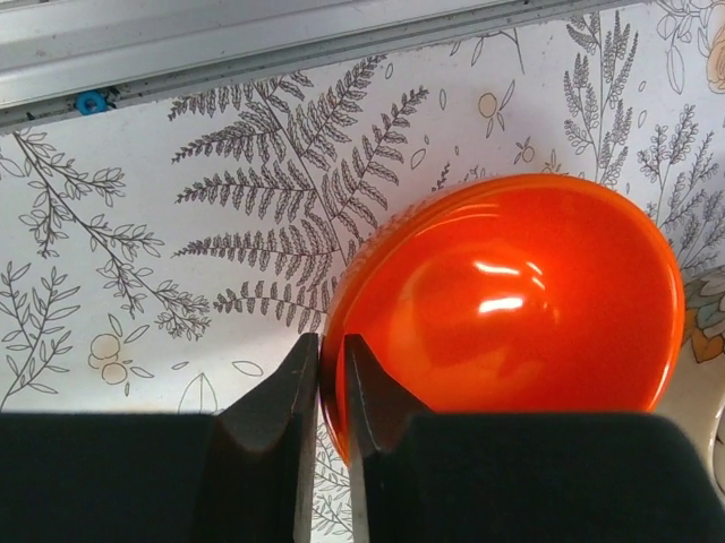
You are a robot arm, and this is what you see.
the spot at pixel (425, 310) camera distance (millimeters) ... 167
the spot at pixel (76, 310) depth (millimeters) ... 152
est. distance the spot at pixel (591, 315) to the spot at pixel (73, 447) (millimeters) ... 166
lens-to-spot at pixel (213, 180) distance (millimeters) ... 156
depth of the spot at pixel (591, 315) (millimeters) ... 167
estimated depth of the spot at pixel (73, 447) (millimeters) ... 32
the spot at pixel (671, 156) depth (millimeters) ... 224
